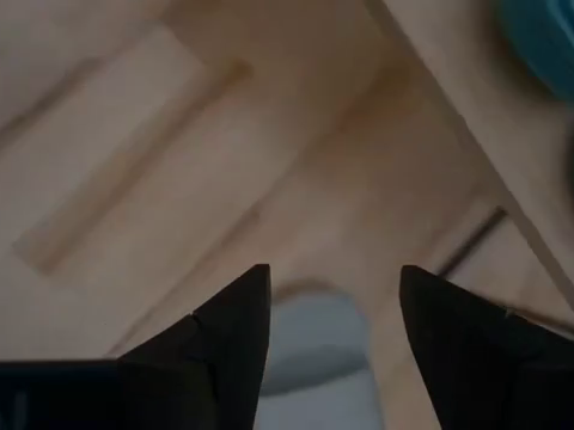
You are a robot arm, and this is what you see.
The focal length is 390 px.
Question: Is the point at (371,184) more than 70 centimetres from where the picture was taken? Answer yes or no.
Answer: no

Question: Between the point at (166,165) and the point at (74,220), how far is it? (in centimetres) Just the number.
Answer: 7.2

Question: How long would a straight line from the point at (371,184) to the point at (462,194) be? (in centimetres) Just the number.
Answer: 9.5

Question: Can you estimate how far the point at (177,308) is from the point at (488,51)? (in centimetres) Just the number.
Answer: 25.2

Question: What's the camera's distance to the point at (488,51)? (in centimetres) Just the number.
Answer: 16.7

